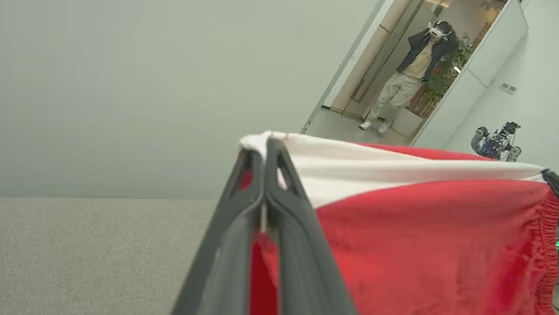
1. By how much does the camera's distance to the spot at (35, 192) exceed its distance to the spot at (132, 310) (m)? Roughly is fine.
It's 0.32 metres farther away.
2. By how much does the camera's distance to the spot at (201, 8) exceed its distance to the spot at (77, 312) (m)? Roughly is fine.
It's 0.32 metres farther away.
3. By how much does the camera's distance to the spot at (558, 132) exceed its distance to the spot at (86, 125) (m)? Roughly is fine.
It's 2.32 metres farther away.
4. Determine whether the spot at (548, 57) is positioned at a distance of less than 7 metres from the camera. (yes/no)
Yes
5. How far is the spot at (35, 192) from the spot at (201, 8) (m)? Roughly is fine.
Around 0.55 metres, point to point.
